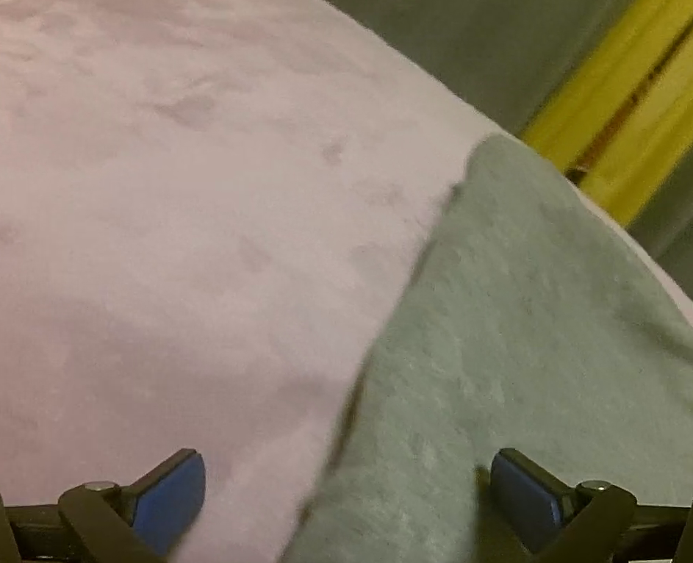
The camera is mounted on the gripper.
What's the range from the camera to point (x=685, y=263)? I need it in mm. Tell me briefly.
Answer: The camera is separated from point (x=685, y=263) by 1071 millimetres.
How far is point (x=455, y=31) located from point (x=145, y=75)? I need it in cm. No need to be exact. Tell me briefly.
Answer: The estimated distance from point (x=145, y=75) to point (x=455, y=31) is 94 centimetres.
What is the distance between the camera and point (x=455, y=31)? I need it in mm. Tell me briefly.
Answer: The camera is separated from point (x=455, y=31) by 1074 millimetres.
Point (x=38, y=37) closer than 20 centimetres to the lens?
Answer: No
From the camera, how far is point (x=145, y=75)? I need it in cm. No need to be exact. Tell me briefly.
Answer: Relative to the camera, point (x=145, y=75) sits at a depth of 30 centimetres.
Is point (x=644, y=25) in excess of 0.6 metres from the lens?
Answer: Yes
